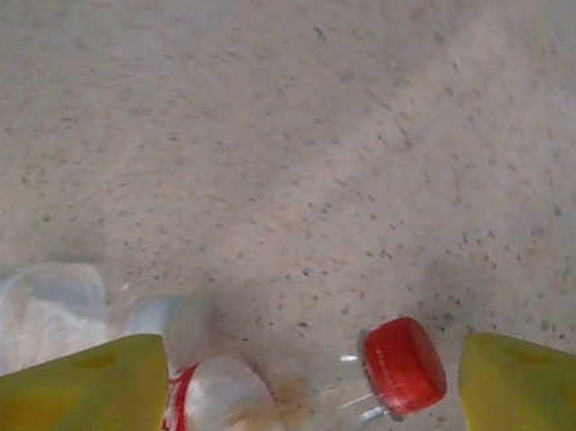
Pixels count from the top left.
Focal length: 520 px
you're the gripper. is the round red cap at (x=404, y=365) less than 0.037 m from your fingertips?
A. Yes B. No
B
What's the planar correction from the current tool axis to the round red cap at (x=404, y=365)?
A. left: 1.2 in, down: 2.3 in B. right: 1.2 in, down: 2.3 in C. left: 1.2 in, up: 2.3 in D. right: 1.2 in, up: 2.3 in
B
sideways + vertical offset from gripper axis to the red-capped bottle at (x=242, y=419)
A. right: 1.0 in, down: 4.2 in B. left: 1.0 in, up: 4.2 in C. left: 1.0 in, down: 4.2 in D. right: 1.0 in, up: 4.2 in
C
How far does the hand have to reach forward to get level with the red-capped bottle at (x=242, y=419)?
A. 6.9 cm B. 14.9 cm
A
